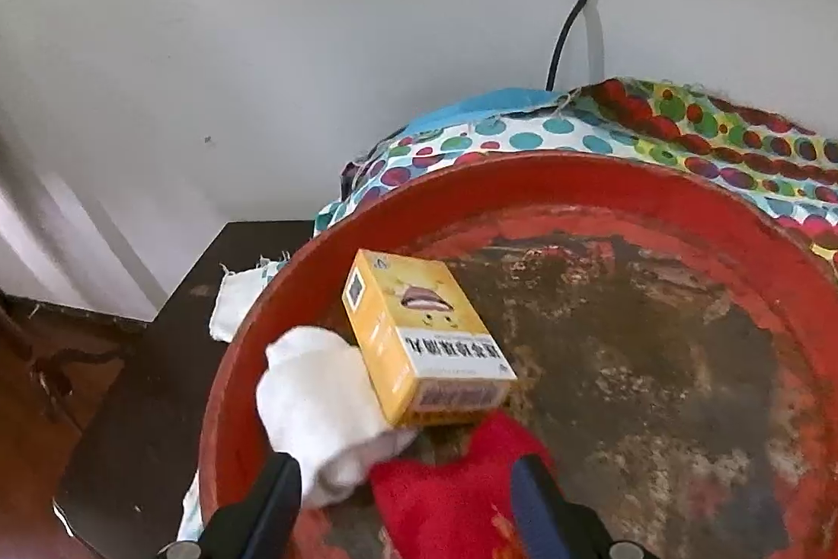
If you removed whichever of the red sock located at (465, 541) or the white sock located at (321, 411) is further left in the image, which would remain? The red sock
Rotating the picture 90 degrees counterclockwise, which would sit farther right, the red sock located at (465, 541) or the white sock located at (321, 411)? The red sock
If a person looks straight into the lens, is the white sock located at (321, 411) on their left side relative to the red sock located at (465, 541)? No
